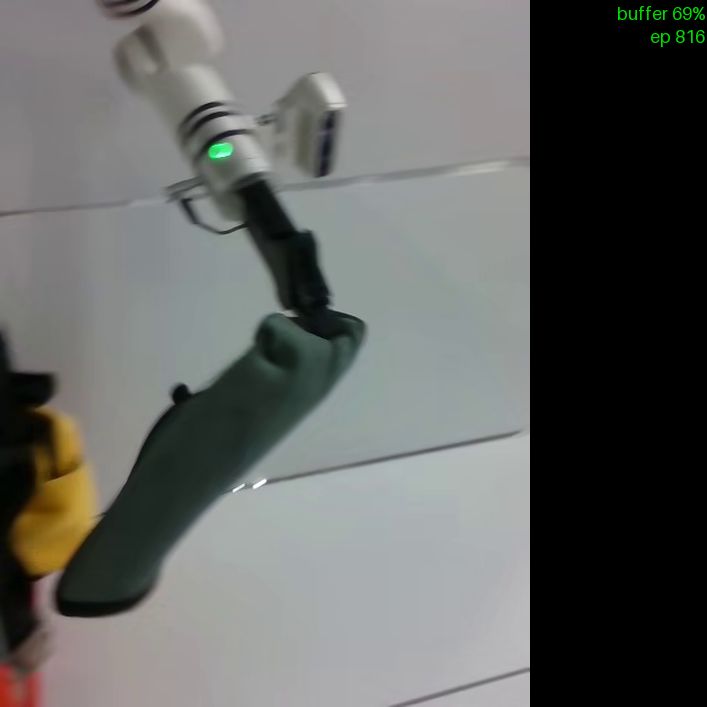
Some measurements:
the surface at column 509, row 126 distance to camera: 87.5 centimeters
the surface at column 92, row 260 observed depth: 78.9 centimeters
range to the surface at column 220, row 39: 75.8 centimeters
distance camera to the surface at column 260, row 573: 80.2 centimeters
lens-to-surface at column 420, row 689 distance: 64.6 centimeters
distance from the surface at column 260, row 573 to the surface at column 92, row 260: 42.2 centimeters
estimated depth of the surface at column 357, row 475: 96.1 centimeters
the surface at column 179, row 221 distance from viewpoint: 80.3 centimeters
